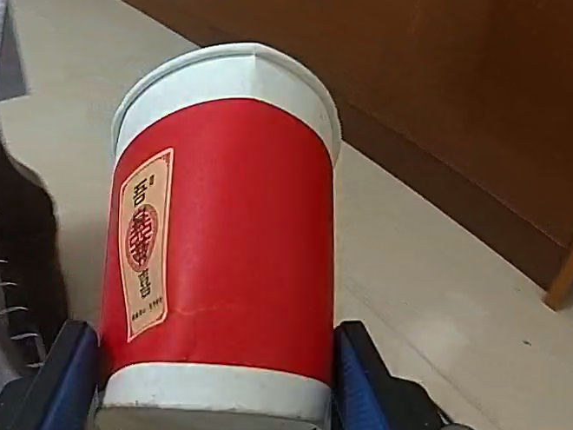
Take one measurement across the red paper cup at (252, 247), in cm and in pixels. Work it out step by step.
Actual size ≈ 4.7 cm
Opposite edges: (108, 242), (333, 251)
Size in the image = sqrt((333 - 108)^2 + (251 - 242)^2) = 225 px
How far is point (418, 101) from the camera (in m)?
0.866
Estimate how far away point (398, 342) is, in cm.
71.8
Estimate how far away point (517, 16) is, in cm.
63.0
